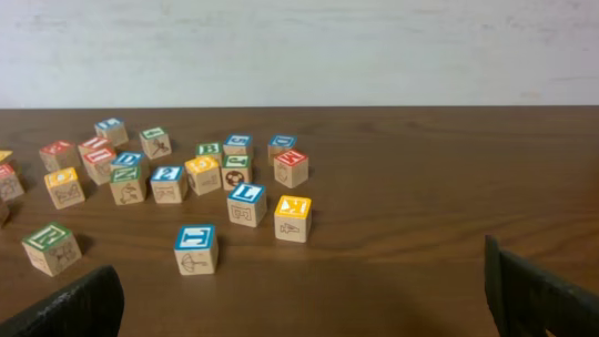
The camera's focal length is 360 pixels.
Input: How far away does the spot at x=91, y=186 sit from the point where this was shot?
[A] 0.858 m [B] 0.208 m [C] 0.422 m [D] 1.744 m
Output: [C]
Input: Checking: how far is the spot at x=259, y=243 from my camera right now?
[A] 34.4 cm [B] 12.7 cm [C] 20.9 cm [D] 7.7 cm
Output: [A]
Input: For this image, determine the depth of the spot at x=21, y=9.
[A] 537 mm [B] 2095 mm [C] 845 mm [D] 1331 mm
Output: [A]
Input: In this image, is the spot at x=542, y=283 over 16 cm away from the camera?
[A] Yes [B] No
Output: [B]
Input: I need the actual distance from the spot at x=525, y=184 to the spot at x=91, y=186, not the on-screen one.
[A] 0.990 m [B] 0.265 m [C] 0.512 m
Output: [C]
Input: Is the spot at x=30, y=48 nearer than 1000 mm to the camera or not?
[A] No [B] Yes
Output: [B]
